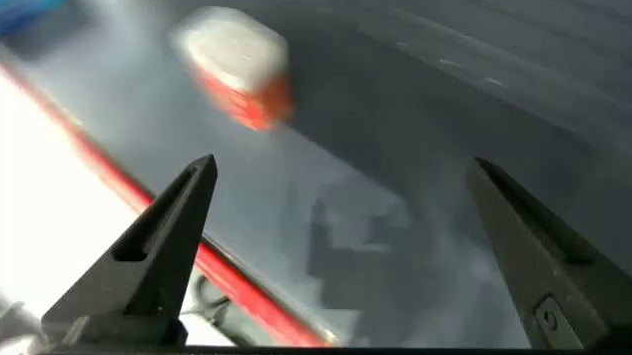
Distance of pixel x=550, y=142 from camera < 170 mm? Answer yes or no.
No
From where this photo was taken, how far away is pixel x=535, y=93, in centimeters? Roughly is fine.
32
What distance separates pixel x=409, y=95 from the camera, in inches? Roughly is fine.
14
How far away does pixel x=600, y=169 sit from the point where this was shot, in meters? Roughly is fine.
0.30
